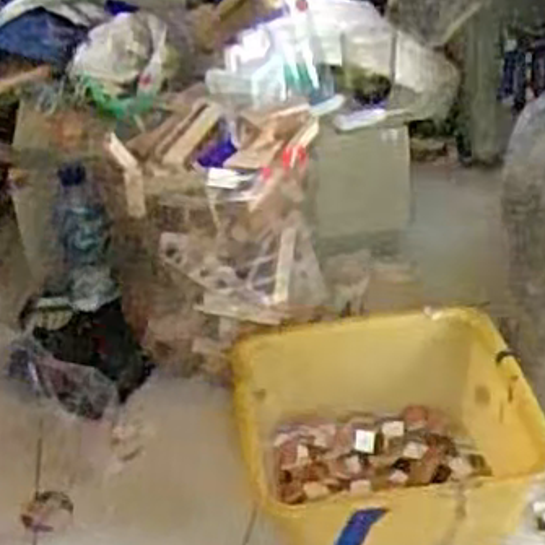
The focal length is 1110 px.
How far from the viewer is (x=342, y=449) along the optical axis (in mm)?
1143

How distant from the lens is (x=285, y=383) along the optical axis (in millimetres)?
1166

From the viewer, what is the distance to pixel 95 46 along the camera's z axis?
4.830 ft

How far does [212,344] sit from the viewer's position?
1249 millimetres

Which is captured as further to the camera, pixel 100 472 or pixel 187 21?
pixel 187 21

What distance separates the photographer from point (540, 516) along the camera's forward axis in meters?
1.070

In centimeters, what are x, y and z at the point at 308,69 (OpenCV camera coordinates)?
(4.4, -25.3, 136.5)

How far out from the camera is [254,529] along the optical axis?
1.011 metres

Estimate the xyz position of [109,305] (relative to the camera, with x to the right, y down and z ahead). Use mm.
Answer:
(-203, 40, 1375)

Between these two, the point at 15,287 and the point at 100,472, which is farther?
the point at 15,287

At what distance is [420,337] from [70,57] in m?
0.642

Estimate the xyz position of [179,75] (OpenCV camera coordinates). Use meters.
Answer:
(-0.119, -0.253, 1.407)

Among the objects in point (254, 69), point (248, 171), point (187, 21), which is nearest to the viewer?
point (248, 171)

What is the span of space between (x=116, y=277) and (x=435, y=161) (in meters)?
0.546

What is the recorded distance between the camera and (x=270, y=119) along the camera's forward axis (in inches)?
47.23

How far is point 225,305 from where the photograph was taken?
1.188 m

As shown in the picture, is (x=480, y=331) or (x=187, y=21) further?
(x=187, y=21)

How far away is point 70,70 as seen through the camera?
147.0 cm

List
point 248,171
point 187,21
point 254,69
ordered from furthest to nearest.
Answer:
1. point 187,21
2. point 254,69
3. point 248,171

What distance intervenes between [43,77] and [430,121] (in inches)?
21.83

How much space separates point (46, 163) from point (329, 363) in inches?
18.82

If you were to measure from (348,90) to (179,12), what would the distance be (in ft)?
0.856

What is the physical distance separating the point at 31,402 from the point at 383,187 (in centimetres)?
51.1
